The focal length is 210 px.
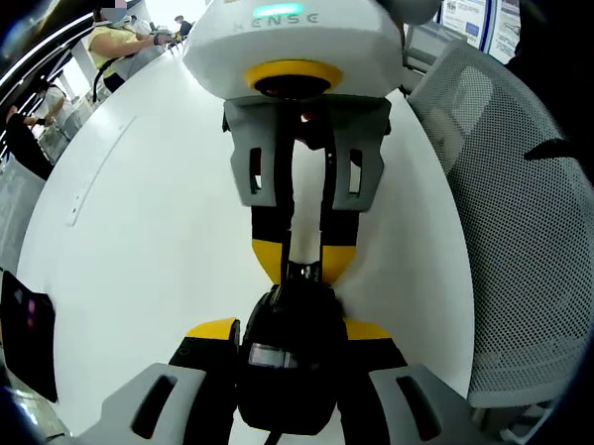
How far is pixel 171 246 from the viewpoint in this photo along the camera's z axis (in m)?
0.191

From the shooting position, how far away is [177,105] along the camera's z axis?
0.342 meters

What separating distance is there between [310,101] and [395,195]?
141 millimetres

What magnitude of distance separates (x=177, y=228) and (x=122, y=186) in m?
0.168

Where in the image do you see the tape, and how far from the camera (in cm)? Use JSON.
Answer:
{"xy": [286, 364], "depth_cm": 6.9}

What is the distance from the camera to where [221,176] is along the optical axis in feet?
0.744

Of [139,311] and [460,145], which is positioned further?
[460,145]

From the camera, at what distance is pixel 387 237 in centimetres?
18.0

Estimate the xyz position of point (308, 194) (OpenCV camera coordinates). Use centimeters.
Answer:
(1.2, -2.7, 20.6)

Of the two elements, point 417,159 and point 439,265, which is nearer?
point 439,265

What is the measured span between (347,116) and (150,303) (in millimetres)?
232

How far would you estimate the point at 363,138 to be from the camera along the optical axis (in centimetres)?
9.9

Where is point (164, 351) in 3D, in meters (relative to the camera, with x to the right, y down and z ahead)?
(-0.126, 0.122, 0.142)

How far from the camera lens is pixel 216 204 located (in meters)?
0.210

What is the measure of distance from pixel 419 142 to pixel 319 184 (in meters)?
0.158

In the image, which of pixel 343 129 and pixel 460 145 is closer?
pixel 343 129

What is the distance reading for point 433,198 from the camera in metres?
0.193

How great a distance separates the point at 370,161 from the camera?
0.341 ft
